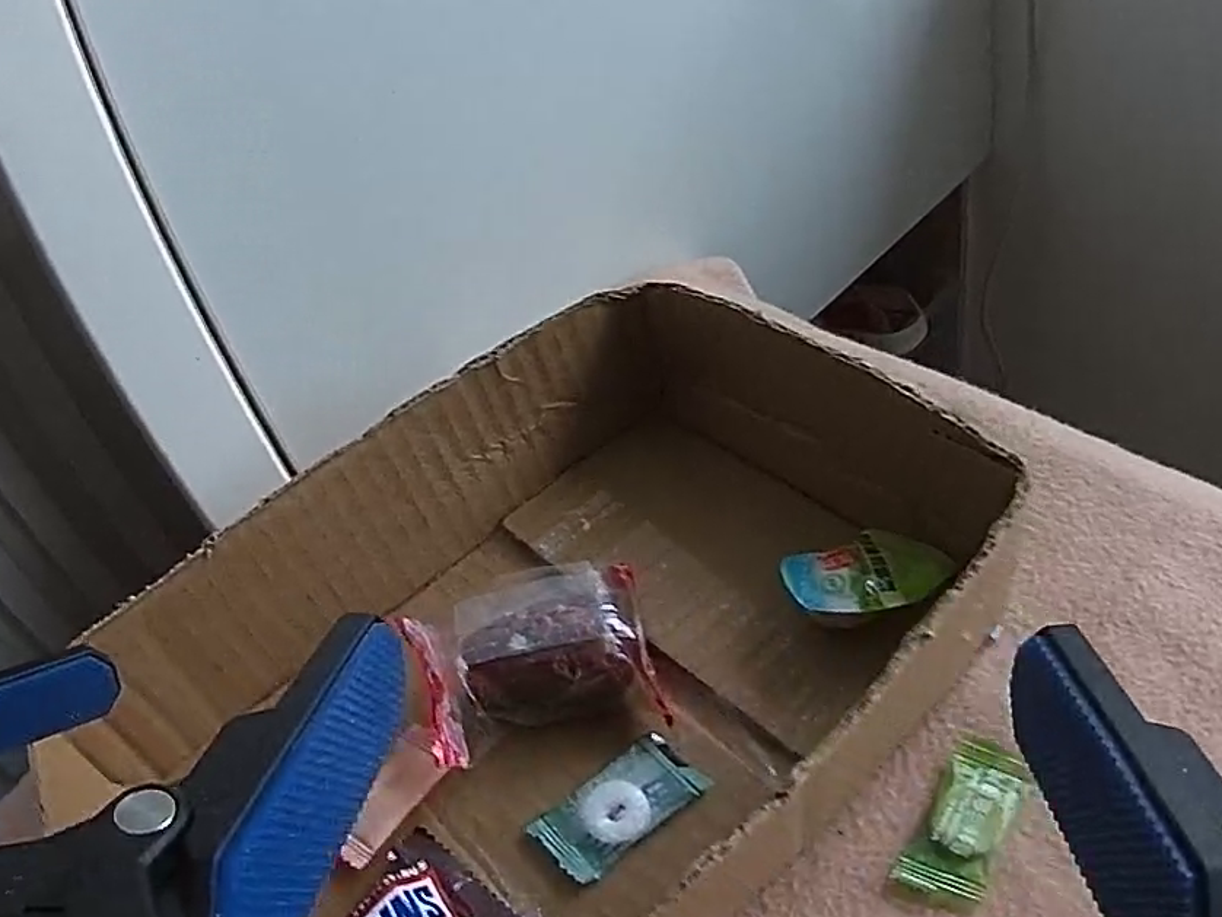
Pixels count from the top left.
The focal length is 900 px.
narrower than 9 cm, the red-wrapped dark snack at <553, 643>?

Yes.

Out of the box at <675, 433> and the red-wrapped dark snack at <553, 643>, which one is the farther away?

The box.

